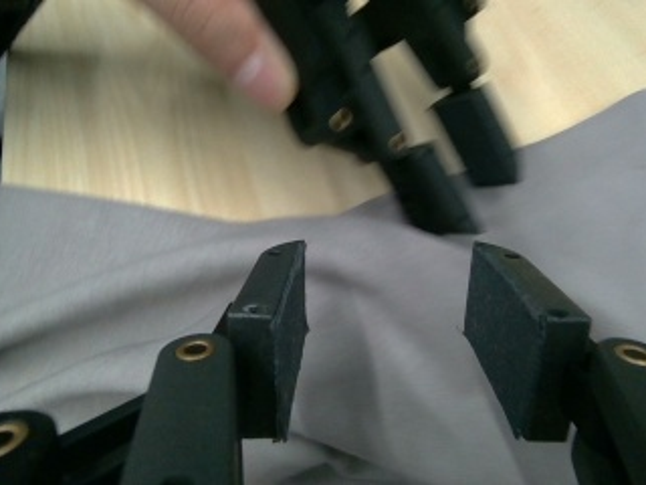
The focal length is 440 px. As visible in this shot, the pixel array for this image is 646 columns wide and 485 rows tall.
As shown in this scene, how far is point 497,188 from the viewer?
7.27 inches

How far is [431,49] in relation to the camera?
0.158 metres

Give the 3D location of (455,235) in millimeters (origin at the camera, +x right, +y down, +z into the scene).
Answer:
(53, -3, 173)

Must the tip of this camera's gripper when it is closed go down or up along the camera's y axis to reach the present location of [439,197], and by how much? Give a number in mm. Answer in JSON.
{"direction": "up", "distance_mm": 22}

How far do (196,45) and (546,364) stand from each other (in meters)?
0.115

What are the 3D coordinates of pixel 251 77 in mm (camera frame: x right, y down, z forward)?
(-19, -45, 121)

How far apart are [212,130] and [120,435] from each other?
6.57 inches

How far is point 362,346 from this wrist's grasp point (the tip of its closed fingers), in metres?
0.054

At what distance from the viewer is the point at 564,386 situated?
0.069 meters

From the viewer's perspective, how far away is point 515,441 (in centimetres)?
13.7

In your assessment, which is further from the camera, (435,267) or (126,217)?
(126,217)

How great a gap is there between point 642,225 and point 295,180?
14.6 centimetres

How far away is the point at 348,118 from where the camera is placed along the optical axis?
13.1cm

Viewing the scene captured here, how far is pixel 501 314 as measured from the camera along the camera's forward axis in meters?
0.081

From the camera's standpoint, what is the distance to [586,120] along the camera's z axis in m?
0.201

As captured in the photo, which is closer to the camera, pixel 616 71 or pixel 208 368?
pixel 208 368

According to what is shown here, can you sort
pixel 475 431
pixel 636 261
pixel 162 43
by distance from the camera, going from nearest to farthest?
1. pixel 475 431
2. pixel 636 261
3. pixel 162 43

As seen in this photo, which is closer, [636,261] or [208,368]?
[208,368]

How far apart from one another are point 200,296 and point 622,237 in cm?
17.0

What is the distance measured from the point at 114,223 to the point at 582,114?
0.219 metres

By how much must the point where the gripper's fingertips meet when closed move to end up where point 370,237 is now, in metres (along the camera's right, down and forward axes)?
(0.005, -0.008, 0.062)

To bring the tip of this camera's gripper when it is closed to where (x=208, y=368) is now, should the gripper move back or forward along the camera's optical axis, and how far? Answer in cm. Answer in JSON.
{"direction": "back", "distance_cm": 4.8}

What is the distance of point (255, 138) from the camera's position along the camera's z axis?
20.6cm

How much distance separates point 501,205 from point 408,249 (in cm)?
4.7

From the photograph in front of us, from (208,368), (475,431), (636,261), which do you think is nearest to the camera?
(208,368)

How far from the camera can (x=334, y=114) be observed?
0.128 metres

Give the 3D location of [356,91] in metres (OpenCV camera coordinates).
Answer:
(0.010, -0.044, 0.127)
